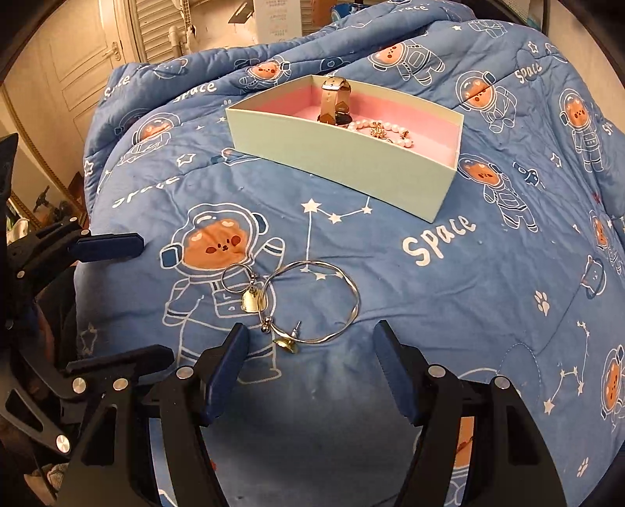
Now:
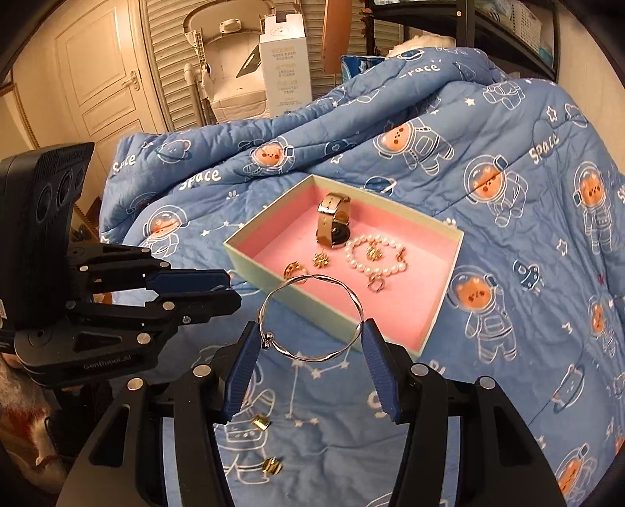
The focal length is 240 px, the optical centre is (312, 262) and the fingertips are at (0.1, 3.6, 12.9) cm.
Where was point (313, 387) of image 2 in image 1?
[333, 234]
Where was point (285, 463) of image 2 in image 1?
[305, 341]
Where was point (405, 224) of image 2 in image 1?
[406, 110]
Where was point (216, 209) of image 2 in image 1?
[211, 112]
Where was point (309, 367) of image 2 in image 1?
[325, 212]
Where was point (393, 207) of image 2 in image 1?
[394, 95]
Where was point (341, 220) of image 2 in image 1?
[342, 111]
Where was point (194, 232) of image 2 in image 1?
[188, 128]
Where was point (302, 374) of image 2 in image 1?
[317, 221]
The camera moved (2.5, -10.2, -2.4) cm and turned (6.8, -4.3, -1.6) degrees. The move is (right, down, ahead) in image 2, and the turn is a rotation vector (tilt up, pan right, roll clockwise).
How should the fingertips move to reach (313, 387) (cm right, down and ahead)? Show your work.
Match in image 1: (333, 234)
Lens distortion: too large to triangulate
Estimated depth ≈ 17.7 cm
Right of the camera ≈ 0.1 cm
Down from the camera ≈ 10.2 cm
From the fingertips = (right, down, depth) − fingertips = (0.1, 10.2, 17.7) − (0.1, 3.6, 12.9) = (0.0, 6.6, 4.8) cm
If I closed now, would that point be between the fingertips? no
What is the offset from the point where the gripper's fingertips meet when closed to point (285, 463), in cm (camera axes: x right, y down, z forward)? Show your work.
Match in image 1: (305, 341)
Lens distortion: too large to triangulate
Estimated depth ≈ 13.6 cm
Right of the camera ≈ -2.0 cm
Down from the camera ≈ 15.5 cm
From the fingertips = (right, down, depth) − fingertips = (-2.0, 15.5, 13.6) − (0.1, 3.6, 12.9) = (-2.1, 11.9, 0.7) cm
If I closed now, would that point be between the fingertips? no
